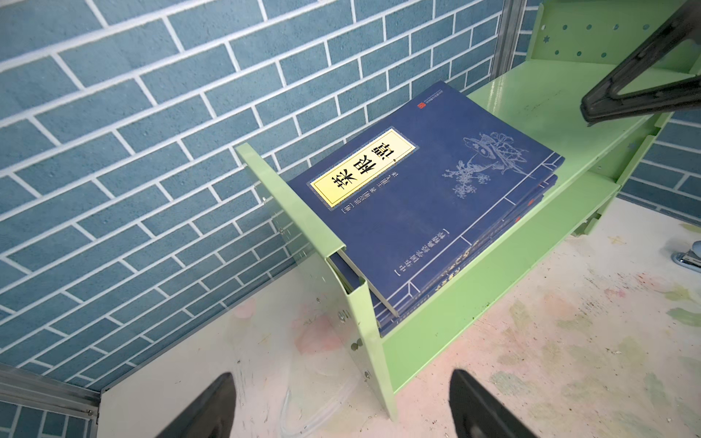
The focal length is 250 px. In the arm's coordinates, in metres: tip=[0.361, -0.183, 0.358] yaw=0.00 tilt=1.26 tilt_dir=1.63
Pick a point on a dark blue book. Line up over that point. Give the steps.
Dark blue book: pixel (417, 189)
Where the gripper would land: below the image
Error right in the image ≈ 0.061 m
Error up in the image ≈ 0.133 m
Image right, in the arm's axes = (cos(yaw), sin(yaw)) = (cos(0.00), sin(0.00)) = (1.000, 0.000)
Image up, in the arm's axes = (-sin(yaw), cos(yaw)) = (0.000, 1.000)
Move = error right * image right + error up * image up = 0.061 * (1.000, 0.000) + 0.133 * (0.000, 1.000) = (0.061, 0.133) m
New position = tip + move = (0.361, -0.183) + (0.061, 0.133) = (0.422, -0.050) m
Distance to move = sqrt(0.061^2 + 0.133^2) = 0.146 m
Lined up before the move (within 0.02 m)? 0.146 >= 0.02, so no
